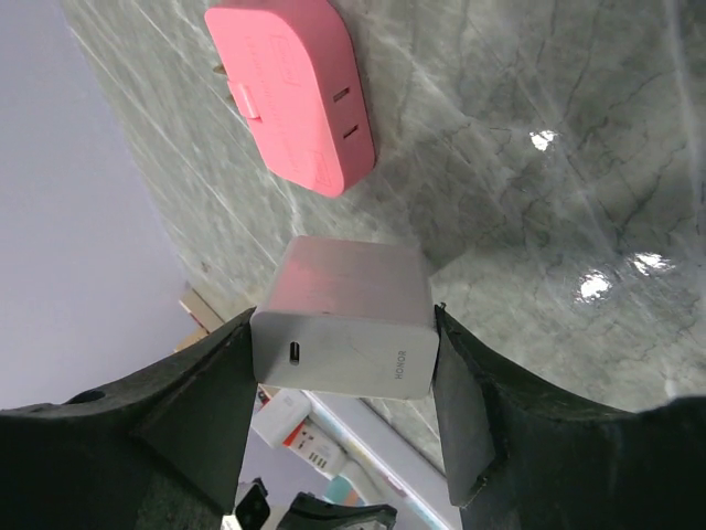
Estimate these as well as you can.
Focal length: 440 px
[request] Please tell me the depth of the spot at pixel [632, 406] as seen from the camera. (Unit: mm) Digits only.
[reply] 144
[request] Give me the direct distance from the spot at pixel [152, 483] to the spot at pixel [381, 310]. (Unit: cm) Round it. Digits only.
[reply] 7
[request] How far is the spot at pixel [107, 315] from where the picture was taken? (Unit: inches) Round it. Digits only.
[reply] 25
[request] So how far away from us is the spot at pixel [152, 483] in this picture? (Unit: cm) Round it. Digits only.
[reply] 7
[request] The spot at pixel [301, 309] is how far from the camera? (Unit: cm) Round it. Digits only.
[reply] 12
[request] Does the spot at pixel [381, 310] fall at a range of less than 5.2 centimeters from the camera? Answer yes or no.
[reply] no
